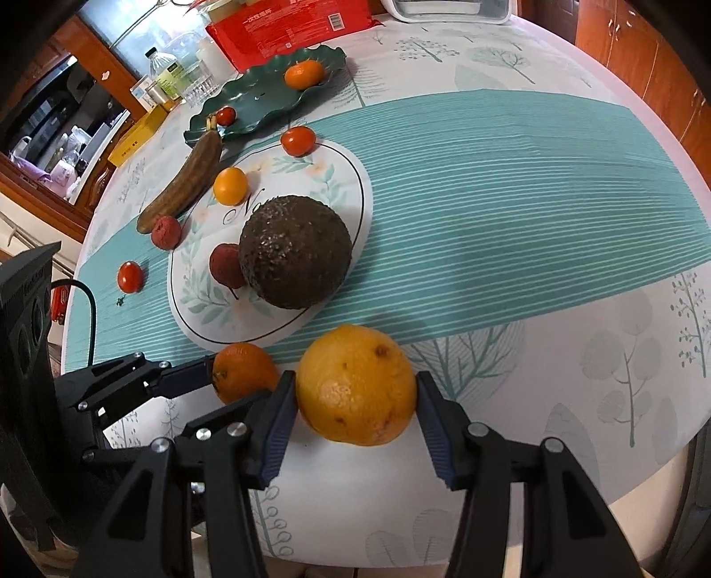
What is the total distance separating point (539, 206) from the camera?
0.147 m

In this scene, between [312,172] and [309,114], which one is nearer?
[312,172]

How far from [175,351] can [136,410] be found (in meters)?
0.092

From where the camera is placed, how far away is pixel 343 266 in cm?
13.5

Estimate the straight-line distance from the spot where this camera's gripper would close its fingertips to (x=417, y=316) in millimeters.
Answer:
49

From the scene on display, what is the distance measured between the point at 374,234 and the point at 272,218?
69 millimetres

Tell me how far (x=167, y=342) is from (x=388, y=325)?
0.189 m

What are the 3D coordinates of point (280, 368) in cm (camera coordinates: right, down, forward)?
(-4.7, 3.9, 16.0)

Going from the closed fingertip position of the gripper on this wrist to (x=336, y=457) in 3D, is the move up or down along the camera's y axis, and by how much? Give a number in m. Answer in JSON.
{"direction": "down", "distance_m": 0.049}

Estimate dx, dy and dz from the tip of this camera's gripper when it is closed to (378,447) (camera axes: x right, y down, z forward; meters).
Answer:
(0.011, 0.041, 0.004)

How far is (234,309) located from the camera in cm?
18.2

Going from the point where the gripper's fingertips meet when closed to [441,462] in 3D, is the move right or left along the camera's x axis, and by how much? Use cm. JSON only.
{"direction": "right", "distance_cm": 2.6}

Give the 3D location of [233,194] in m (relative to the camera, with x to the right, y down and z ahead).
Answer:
(-0.104, -0.093, 0.198)

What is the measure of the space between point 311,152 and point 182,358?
0.678ft

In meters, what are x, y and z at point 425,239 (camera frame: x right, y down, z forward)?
(0.042, -0.041, 0.161)

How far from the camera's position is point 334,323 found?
160 millimetres

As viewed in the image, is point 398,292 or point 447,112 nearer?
point 398,292

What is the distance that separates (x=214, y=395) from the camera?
0.548 feet

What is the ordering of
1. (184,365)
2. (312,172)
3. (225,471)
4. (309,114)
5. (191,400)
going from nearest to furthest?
(225,471)
(184,365)
(191,400)
(312,172)
(309,114)

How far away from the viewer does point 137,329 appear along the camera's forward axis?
0.212 meters

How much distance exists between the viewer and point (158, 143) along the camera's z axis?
365 millimetres

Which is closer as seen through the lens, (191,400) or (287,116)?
(191,400)

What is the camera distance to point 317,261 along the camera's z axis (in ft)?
0.407

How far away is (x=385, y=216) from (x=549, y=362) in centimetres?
13.6

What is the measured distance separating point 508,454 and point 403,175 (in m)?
0.181

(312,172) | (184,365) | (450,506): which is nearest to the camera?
(450,506)

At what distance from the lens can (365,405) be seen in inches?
3.72
